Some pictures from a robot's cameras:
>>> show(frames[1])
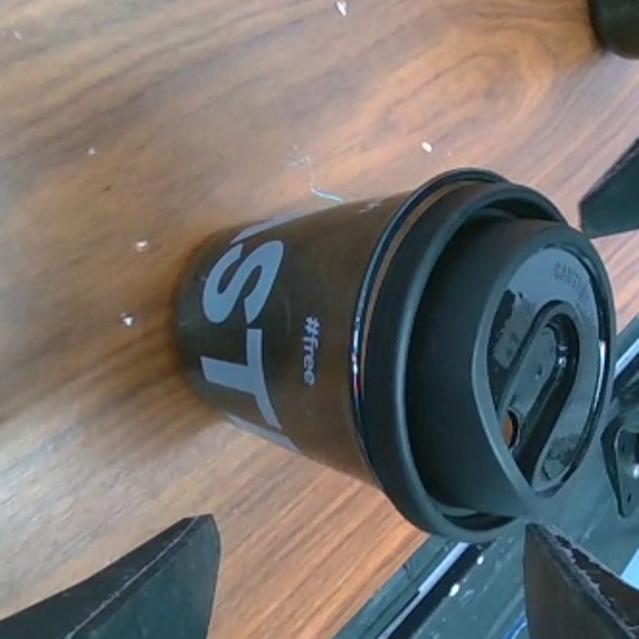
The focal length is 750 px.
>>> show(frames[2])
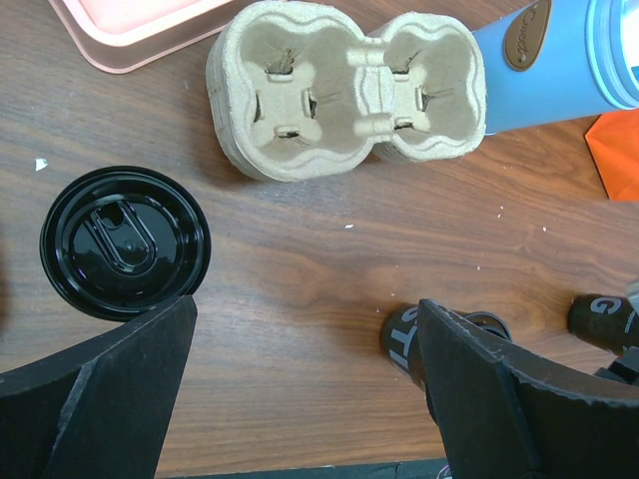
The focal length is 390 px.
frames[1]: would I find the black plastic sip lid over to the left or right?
right
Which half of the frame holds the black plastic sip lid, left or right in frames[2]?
left
